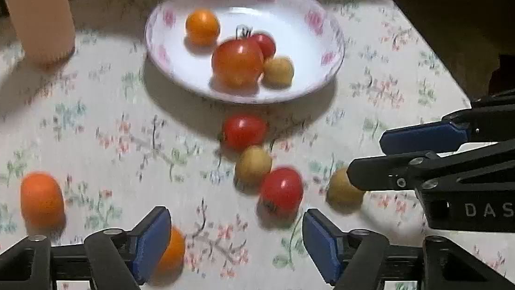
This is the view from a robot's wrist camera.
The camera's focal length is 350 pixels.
Given the location of the white plate located at (x=314, y=81), what camera-frame translation (left/right, up/down, forward/back) would bring the big tomato located at (x=237, y=63) to it? No need to be exact.
Right by 64 mm / down by 12 mm / forward by 15 mm
Would the robot find the tan longan too wide for its fingers, which open to 50 mm? Yes or no?
No
In the wrist camera's frame, what's the left/right, up/down and forward/back translation from the tan longan located at (x=278, y=72) to the cherry tomato located at (x=264, y=45)? No need to be exact.
Left by 11 mm / up by 26 mm / forward by 11 mm
